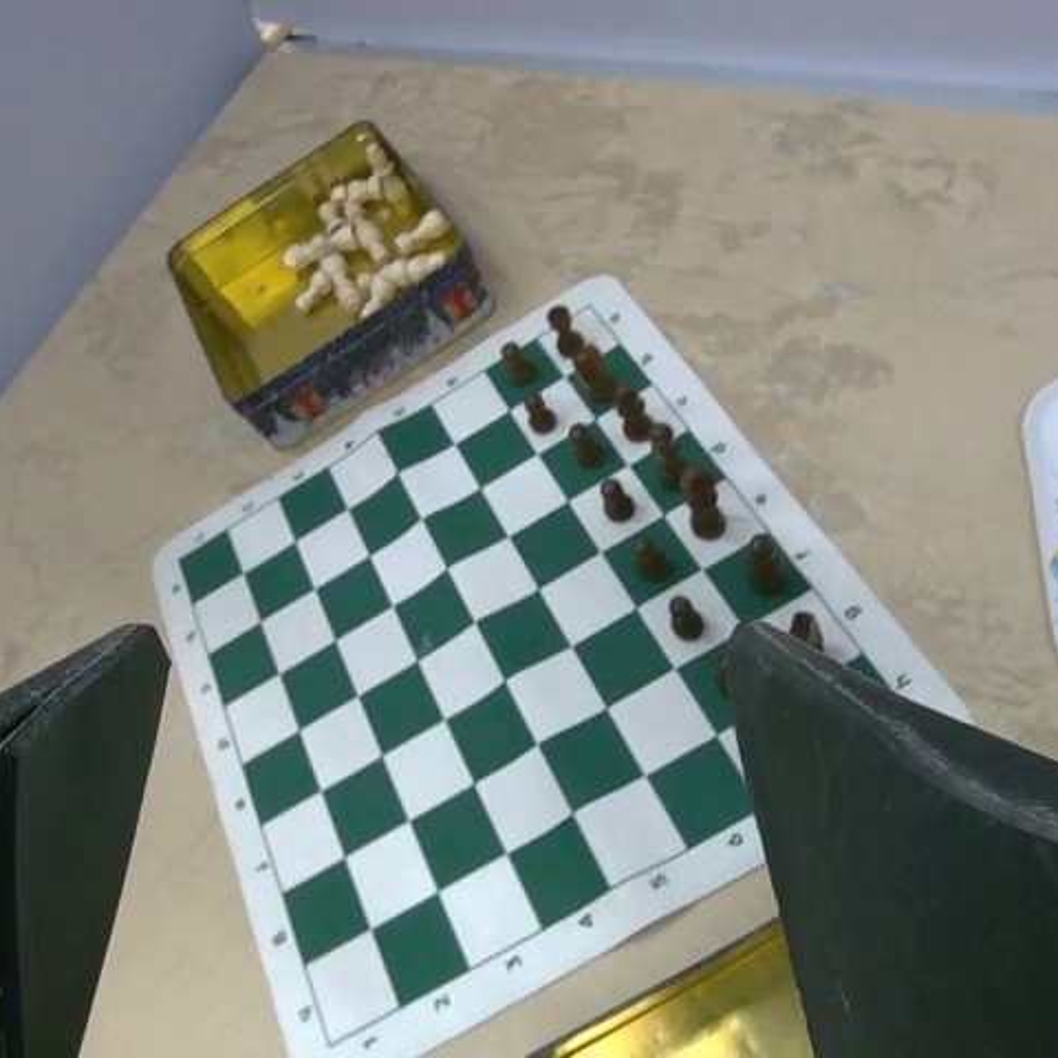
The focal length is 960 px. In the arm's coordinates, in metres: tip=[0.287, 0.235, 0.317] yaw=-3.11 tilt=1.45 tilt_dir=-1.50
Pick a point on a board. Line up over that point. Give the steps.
Board: pixel (466, 721)
Spot straight below the gripper: (725, 937)
Offset right in the picture ~ -0.111 m
Offset up in the picture ~ 0.107 m
Picture right, in the arm's axes = (cos(yaw), sin(yaw)) = (cos(-3.11), sin(-3.11)) = (-1.000, -0.032)
Picture up, in the arm's axes = (-sin(yaw), cos(yaw)) = (0.032, -1.000)
Move = offset right * picture right + offset up * picture up = -0.111 * (-1.000, -0.032) + 0.107 * (0.032, -1.000) = (0.114, -0.103) m
Target = tip + move = (0.287, 0.235) + (0.114, -0.103) = (0.401, 0.132) m
Length of the move = sqrt(0.114**2 + (-0.103)**2) = 0.154 m
Lined up to begin with (within 0.02 m)? 0.154 >= 0.02, so no
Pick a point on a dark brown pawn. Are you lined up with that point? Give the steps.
Dark brown pawn: pixel (763, 552)
Spot straight below the gripper: (725, 937)
Offset right in the picture ~ 0.045 m
Offset up in the picture ~ 0.151 m
Picture right, in the arm's axes = (cos(yaw), sin(yaw)) = (cos(-3.11), sin(-3.11)) = (-1.000, -0.032)
Picture up, in the arm's axes = (-sin(yaw), cos(yaw)) = (0.032, -1.000)
Move = offset right * picture right + offset up * picture up = 0.045 * (-1.000, -0.032) + 0.151 * (0.032, -1.000) = (-0.040, -0.152) m
Target = tip + move = (0.287, 0.235) + (-0.040, -0.152) = (0.247, 0.083) m
Length of the move = sqrt((-0.040)**2 + (-0.152)**2) = 0.157 m
Lined up (within 0.02 m)? 0.157 >= 0.02, so no
